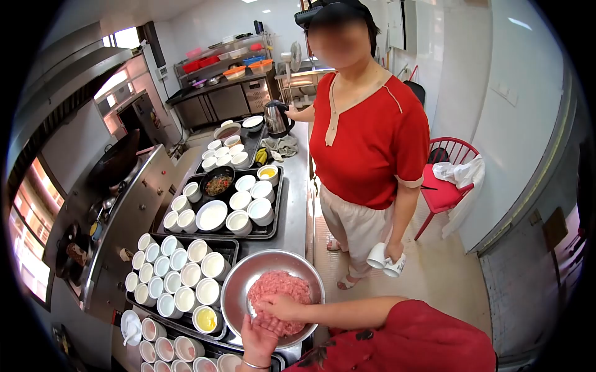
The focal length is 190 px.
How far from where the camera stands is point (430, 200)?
1077 millimetres

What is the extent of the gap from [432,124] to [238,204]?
214.7 cm

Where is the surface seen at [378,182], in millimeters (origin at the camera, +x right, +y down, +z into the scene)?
(231, -6, 531)

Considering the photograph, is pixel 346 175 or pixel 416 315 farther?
pixel 346 175

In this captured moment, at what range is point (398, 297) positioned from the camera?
0.966 feet

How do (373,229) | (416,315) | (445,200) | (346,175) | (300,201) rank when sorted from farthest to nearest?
(445,200) > (300,201) > (373,229) > (346,175) > (416,315)

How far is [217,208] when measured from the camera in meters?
0.783

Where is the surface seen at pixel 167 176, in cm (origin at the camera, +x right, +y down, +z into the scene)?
(-147.4, -9.9, 176.2)

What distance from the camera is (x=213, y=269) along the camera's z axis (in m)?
0.558

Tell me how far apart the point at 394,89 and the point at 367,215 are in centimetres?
42.8

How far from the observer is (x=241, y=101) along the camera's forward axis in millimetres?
2490

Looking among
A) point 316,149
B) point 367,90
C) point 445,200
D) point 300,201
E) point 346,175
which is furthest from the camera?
point 445,200

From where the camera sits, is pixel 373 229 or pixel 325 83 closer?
pixel 325 83

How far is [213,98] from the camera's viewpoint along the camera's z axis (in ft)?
8.211

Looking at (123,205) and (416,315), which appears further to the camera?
(123,205)

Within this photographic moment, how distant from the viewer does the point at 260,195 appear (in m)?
0.767

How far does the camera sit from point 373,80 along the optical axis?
414mm

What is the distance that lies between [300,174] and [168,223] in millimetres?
695

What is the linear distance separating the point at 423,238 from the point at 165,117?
3.715m

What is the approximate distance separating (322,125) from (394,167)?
0.255 metres

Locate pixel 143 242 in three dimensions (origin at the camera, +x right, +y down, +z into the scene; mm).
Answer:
(-743, 273, 647)

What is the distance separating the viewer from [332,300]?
112.3 cm

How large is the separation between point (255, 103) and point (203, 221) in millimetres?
2222
